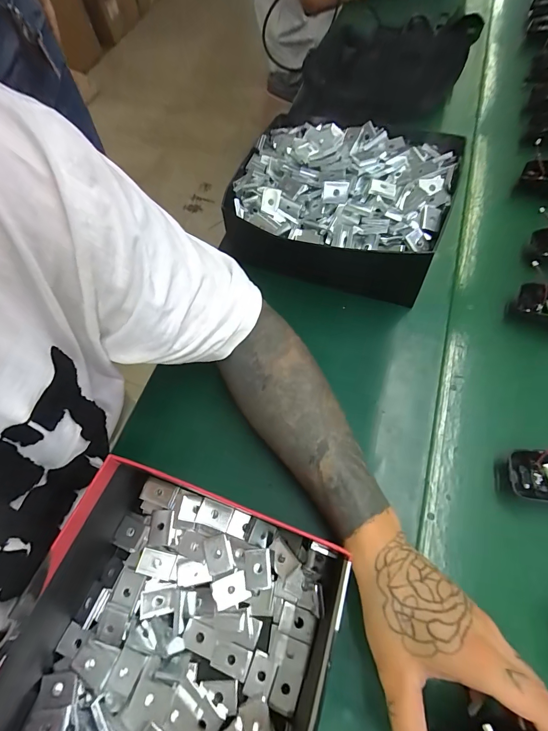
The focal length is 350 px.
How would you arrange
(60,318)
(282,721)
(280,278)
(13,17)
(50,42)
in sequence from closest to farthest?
1. (60,318)
2. (282,721)
3. (280,278)
4. (13,17)
5. (50,42)

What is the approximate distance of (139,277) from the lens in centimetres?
21.8

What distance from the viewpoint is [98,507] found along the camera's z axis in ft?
0.927

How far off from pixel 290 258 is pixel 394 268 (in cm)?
11.1

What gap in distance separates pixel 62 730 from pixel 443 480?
351mm

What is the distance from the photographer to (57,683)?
0.256m

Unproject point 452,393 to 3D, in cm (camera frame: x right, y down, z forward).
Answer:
(18.5, 2.9, 35.9)

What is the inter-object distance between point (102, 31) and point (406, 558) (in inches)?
101.86

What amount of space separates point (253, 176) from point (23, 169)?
0.268m

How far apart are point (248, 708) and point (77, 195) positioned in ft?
1.157

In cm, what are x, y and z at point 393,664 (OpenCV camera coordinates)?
(7.6, 19.2, 22.2)

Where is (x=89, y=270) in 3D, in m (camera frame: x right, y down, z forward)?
(-0.106, -0.055, 0.200)

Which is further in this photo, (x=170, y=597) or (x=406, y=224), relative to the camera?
(x=406, y=224)

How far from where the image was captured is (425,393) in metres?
0.357

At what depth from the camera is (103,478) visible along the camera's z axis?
0.261 metres

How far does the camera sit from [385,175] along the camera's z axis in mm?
376

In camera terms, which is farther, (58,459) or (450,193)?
(450,193)

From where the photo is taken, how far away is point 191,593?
0.287 m

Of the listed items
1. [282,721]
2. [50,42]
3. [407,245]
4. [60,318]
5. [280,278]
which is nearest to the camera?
[60,318]

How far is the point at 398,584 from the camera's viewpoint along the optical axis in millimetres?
237

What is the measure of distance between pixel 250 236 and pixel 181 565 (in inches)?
12.84

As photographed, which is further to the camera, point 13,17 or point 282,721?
point 13,17

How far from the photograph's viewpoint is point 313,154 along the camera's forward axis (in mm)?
379
